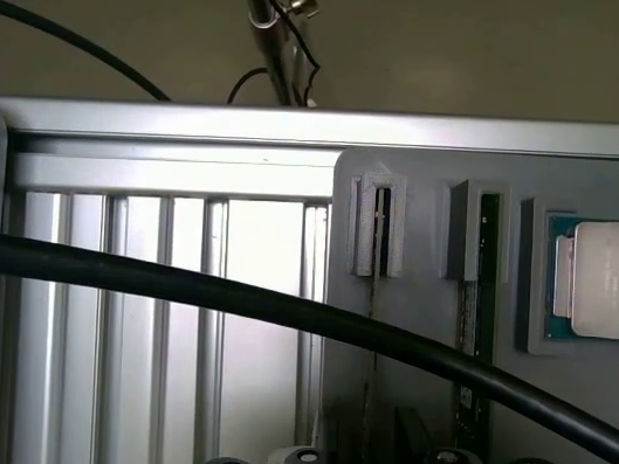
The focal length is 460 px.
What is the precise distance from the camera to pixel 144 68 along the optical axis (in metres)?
1.099

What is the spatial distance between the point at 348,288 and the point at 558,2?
122.7 cm

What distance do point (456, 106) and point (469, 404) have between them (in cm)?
101.9

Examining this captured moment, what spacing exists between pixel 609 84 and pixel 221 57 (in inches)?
36.20

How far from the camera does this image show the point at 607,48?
42.28 inches

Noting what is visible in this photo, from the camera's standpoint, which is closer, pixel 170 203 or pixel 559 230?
pixel 559 230

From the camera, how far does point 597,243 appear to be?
159 millimetres

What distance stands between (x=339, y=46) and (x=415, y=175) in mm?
1003

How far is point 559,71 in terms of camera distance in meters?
1.072

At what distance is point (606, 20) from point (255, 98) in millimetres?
863

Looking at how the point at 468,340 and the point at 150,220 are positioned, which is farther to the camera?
the point at 150,220

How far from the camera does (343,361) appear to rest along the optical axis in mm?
172

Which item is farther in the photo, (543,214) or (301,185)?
(301,185)

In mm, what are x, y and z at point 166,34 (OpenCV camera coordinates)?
(-333, -462, 1104)

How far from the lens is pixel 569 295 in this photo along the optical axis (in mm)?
160

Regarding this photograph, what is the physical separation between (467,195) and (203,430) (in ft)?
0.450

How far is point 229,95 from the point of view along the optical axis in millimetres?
1065

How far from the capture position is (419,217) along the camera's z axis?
0.176 meters

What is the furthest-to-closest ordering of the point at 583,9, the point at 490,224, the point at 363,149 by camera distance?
the point at 583,9 → the point at 363,149 → the point at 490,224

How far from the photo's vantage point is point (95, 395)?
0.602 feet

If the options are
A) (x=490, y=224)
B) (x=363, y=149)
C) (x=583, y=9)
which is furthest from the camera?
(x=583, y=9)

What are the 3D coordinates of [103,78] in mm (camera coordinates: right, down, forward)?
(-477, -356, 1100)

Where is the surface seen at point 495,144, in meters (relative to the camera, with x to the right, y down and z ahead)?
(0.075, -0.035, 0.182)
